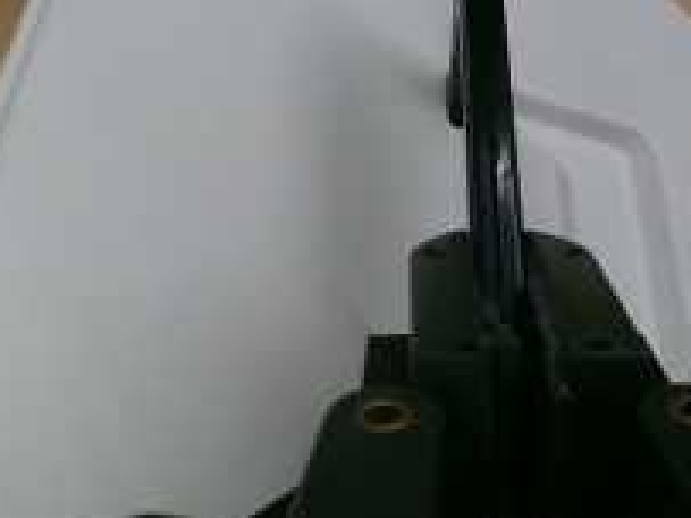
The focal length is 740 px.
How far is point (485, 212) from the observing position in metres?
0.11

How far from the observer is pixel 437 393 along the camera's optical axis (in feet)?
0.26

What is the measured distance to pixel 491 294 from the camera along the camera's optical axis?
0.10 metres

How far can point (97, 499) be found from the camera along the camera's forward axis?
13.3 centimetres

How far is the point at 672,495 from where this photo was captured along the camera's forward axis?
6.2 centimetres

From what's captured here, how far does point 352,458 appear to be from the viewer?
6.7cm

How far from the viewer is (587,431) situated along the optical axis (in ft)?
0.25

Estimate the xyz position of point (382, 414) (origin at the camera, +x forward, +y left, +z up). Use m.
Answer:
(0.074, -0.004, -0.015)

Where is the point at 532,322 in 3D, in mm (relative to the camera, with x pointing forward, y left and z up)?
(92, -24, -8)

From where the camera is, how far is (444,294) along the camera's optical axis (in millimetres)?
92

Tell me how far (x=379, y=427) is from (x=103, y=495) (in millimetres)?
81
